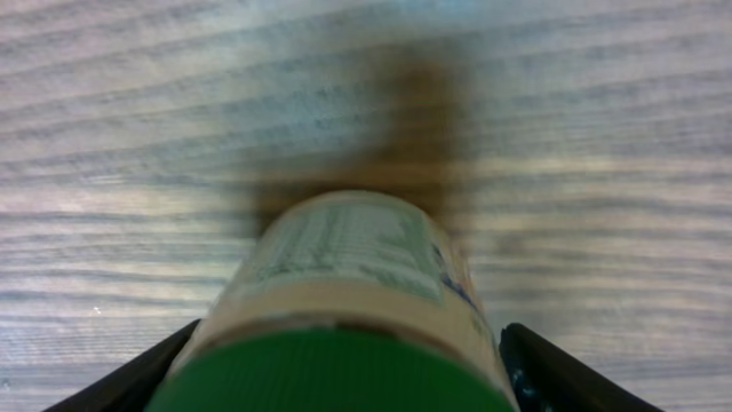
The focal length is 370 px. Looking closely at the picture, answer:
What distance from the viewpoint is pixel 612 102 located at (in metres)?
0.096

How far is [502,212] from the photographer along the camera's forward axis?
109 millimetres

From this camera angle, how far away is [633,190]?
104 millimetres

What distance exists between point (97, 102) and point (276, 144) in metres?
0.052

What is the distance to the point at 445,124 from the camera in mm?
100

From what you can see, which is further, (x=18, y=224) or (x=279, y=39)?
(x=18, y=224)

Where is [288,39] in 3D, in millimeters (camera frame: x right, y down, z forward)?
(-19, -42, 95)

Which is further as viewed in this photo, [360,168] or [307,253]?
[360,168]

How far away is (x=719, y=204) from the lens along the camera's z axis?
0.104 meters

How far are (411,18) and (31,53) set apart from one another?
10.3 cm

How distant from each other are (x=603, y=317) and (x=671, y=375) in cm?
3.6

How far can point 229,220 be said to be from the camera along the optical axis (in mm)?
115

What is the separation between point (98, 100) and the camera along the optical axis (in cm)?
10.4

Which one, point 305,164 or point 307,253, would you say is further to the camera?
point 305,164

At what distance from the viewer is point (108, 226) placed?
0.119 metres

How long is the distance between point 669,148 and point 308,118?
98mm

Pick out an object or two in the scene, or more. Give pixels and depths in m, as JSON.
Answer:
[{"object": "green-capped bottle", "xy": [344, 287], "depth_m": 0.069}]

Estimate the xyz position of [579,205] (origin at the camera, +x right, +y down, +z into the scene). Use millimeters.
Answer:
(62, 0, 106)
